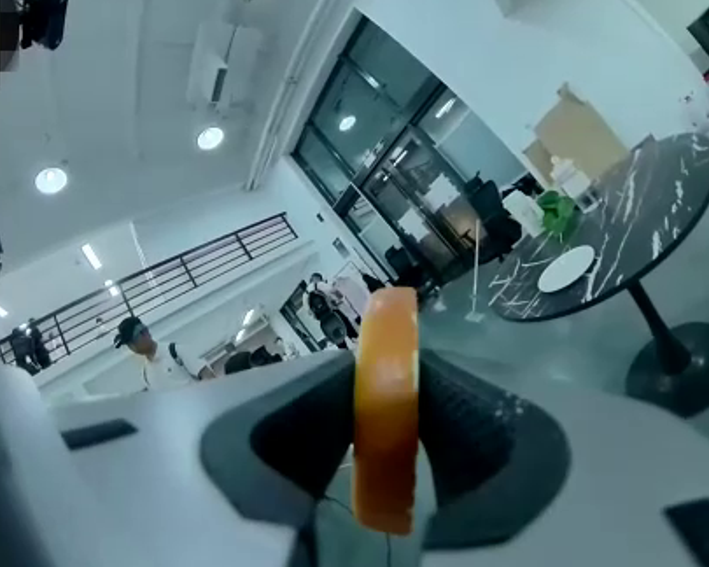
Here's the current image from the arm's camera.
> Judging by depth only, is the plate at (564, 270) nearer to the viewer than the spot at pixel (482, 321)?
yes
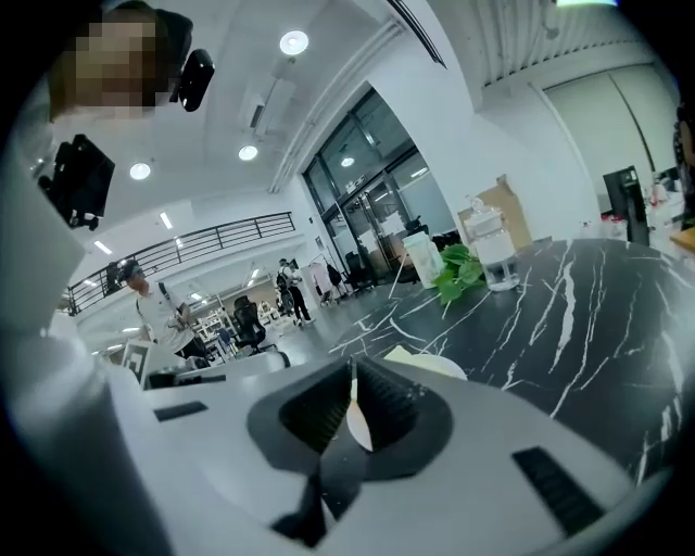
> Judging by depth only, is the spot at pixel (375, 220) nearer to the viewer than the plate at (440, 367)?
no
